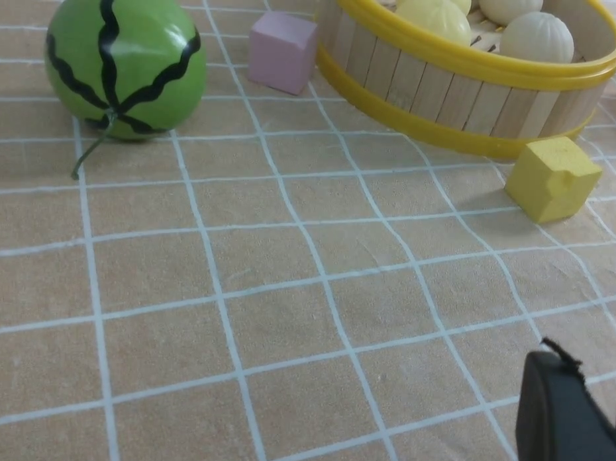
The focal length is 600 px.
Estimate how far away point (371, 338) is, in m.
0.26
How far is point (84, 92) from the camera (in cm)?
26.8
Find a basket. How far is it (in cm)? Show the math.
Pixel: (475, 101)
Endpoints: (326, 79), (609, 79)
Apparent size = 609 - 326 = 283 px
Physical size ≈ 17.9 cm
Distance = focal length * physical size / apparent size = 600 * 17.9 / 283 = 38.0 cm
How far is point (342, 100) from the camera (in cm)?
38.6
